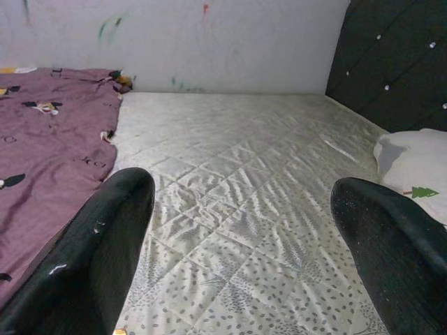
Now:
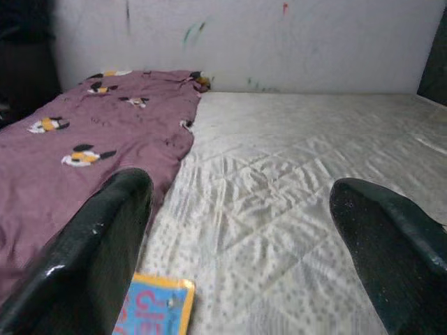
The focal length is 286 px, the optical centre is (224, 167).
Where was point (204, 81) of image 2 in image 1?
[125, 81]
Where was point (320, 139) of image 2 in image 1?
[243, 147]
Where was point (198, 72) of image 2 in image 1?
[118, 72]
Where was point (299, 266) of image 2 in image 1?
[227, 289]
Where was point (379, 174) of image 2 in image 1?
[294, 180]
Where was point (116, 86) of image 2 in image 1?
[19, 87]
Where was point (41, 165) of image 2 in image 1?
out of view
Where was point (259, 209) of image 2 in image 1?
[188, 231]
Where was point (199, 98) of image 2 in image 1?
[120, 100]
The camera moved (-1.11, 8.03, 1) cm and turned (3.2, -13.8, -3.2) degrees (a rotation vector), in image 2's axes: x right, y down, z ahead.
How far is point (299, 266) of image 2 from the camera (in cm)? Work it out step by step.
Same point in image 1: (227, 289)
Lens distortion: small
Without the rotation = (227, 289) rotated by (-3.2, 13.8, 3.2) degrees = (291, 314)
Shift in y = 314 - 266 = 48 px
Pixels from centre = 314 - 167 = 147 px
Depth = (focal length * move down - pixels from centre * move ahead) / shift = (286 * 8.03 - 147 * 1) / 48 = (2296.58 - 147) / 48 = 2149.58 / 48 = 44.8 cm
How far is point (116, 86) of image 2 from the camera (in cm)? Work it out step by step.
Same point in image 1: (19, 87)
Lens distortion: small
Without the rotation = (19, 87) rotated by (-3.2, 13.8, 3.2) degrees = (115, 105)
Shift in y = 105 - 86 = 19 px
Pixels from centre = 105 - 167 = -62 px
Depth = (focal length * move down - pixels from centre * move ahead) / shift = (286 * 8.03 - (-62) * 1) / 19 = (2296.58 - (-62)) / 19 = 2358.58 / 19 = 124.1 cm
